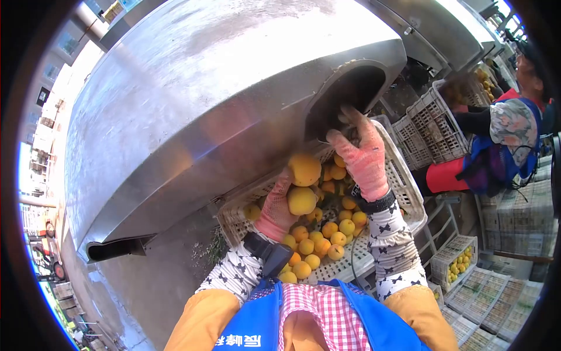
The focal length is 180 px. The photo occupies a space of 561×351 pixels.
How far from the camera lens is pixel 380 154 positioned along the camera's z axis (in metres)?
0.255

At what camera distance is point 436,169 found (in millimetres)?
707

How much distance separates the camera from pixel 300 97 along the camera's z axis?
0.198m

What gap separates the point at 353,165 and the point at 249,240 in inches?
9.09

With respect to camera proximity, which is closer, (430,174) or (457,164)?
(457,164)

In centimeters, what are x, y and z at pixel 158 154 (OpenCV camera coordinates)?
(-16.0, -2.9, 16.9)

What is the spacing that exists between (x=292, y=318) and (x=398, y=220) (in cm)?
23.6

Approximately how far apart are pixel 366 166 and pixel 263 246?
230 millimetres

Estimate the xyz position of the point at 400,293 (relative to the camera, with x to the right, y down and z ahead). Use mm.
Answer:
(173, 184, 206)

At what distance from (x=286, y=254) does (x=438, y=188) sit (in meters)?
0.872

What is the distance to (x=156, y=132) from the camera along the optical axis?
0.166m

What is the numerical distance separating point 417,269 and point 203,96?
1.419 ft

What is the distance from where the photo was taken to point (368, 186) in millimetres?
269

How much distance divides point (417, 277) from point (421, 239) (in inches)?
59.13

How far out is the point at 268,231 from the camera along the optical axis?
32.6 cm

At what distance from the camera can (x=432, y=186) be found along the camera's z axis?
738mm

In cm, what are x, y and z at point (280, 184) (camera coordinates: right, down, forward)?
(-2.3, 1.1, 31.9)

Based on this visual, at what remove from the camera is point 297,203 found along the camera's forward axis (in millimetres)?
334

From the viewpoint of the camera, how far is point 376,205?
0.277m
